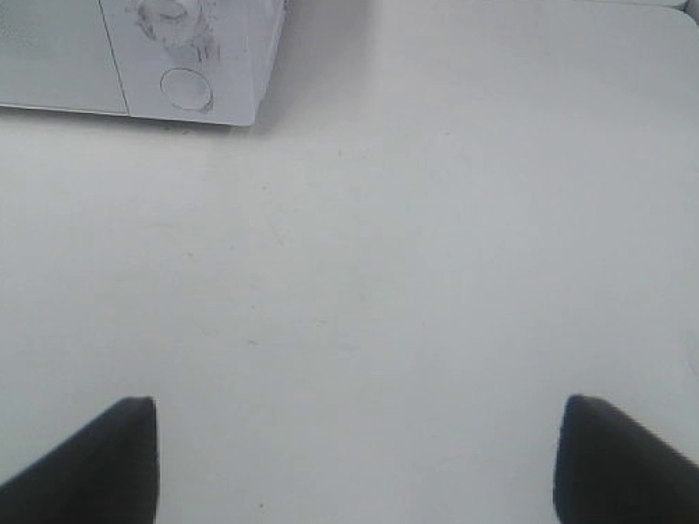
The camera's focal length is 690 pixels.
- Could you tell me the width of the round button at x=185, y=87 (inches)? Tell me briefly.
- To fit around the round button at x=185, y=87, the fingers should spread 1.4 in.
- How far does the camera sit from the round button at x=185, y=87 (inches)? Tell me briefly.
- In camera coordinates, the round button at x=185, y=87 has a depth of 19.4 in.
